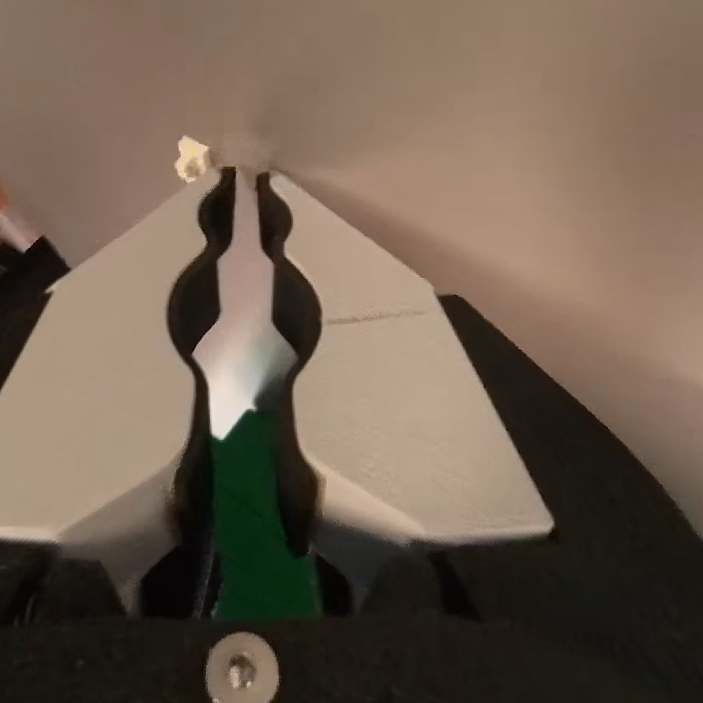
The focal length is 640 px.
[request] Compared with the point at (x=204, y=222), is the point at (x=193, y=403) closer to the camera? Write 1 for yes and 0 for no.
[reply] 1
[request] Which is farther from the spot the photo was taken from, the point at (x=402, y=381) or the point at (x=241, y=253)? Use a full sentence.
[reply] Looking at the point at (x=402, y=381) and the point at (x=241, y=253), the one further back is the point at (x=241, y=253).
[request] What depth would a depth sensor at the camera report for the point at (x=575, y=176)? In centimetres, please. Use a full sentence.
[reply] Along the camera's viewing axis, the point at (x=575, y=176) is 10.4 cm out.
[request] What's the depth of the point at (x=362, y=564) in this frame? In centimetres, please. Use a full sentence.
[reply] The camera is separated from the point at (x=362, y=564) by 7.8 cm.
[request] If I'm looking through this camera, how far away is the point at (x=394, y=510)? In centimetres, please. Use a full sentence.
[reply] Seen from the camera, the point at (x=394, y=510) lies at a depth of 7.2 cm.
